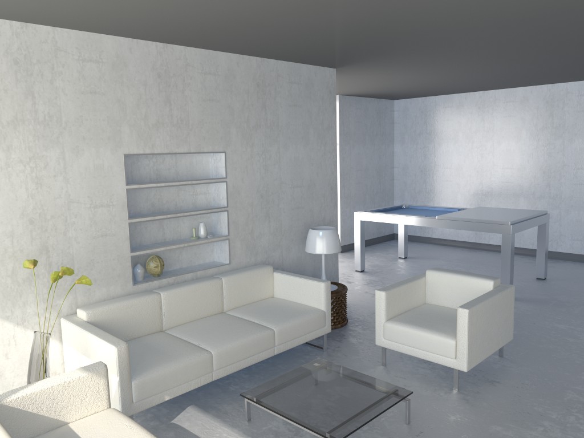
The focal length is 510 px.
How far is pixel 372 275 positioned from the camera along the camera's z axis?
22.0 feet

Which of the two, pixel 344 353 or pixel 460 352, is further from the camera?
pixel 344 353

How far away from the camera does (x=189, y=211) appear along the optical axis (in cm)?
412

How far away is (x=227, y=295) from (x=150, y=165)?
1.23m

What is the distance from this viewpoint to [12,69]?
3119 mm

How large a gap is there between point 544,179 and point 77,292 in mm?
6513

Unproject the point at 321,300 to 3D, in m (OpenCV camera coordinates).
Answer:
(0.24, 0.67, 4.16)

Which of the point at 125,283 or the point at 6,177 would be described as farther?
the point at 125,283

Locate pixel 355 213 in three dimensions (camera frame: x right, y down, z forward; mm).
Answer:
(850, -73, 6818)

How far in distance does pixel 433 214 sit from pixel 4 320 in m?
5.10

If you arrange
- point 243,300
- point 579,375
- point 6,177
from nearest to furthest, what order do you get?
point 6,177
point 579,375
point 243,300

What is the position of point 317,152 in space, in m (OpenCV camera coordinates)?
(0.27, -0.68, 5.18)

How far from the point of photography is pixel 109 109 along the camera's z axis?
3580 millimetres

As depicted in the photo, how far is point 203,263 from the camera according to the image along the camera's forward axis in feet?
14.8

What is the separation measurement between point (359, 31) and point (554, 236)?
17.2 feet

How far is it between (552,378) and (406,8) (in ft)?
9.01

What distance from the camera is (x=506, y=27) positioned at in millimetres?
3621

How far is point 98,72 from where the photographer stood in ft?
11.5

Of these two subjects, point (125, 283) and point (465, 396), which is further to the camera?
point (125, 283)

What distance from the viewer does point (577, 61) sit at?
5197 millimetres

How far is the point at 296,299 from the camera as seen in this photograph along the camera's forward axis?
4367 mm

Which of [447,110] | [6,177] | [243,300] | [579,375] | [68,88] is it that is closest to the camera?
[6,177]

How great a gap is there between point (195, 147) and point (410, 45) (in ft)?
6.42
